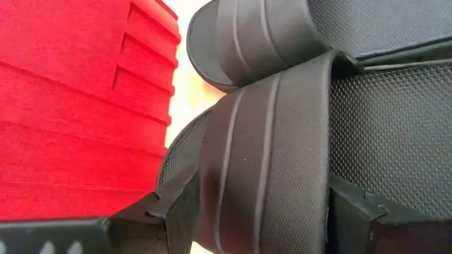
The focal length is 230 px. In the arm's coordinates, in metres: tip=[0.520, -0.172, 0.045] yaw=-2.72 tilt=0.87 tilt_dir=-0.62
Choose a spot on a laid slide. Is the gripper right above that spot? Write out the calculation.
Laid slide: at (255, 37)
Spot straight below the gripper: (249, 169)
Error right in the picture ≈ 0.010 m
Error up in the picture ≈ 0.069 m
Picture right, in the arm's axes = (cos(yaw), sin(yaw)) = (cos(-2.72), sin(-2.72)) = (-0.912, -0.409)
Picture up, in the arm's axes = (-sin(yaw), cos(yaw)) = (0.409, -0.912)
Move = error right · picture right + error up · picture up = 0.010 · (-0.912, -0.409) + 0.069 · (0.409, -0.912) = (0.019, -0.067) m
New position = tip + move = (0.520, -0.172) + (0.019, -0.067) = (0.539, -0.239) m
Length of the move = √(0.019² + (-0.067)²) = 0.070 m
Lined up (within 0.02 m)? 0.070 ≥ 0.02, so no
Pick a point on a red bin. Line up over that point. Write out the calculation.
Red bin: at (88, 63)
Spot straight below the gripper: (249, 169)
Error right in the picture ≈ -0.109 m
Error up in the picture ≈ 0.084 m
Picture right, in the arm's axes = (cos(yaw), sin(yaw)) = (cos(-2.72), sin(-2.72)) = (-0.912, -0.409)
Picture up, in the arm's axes = (-sin(yaw), cos(yaw)) = (0.409, -0.912)
Move = error right · picture right + error up · picture up = -0.109 · (-0.912, -0.409) + 0.084 · (0.409, -0.912) = (0.134, -0.032) m
New position = tip + move = (0.520, -0.172) + (0.134, -0.032) = (0.654, -0.204) m
Length of the move = √(0.134² + (-0.032)²) = 0.138 m
Lined up to begin with (within 0.02 m)? 0.138 ≥ 0.02, so no
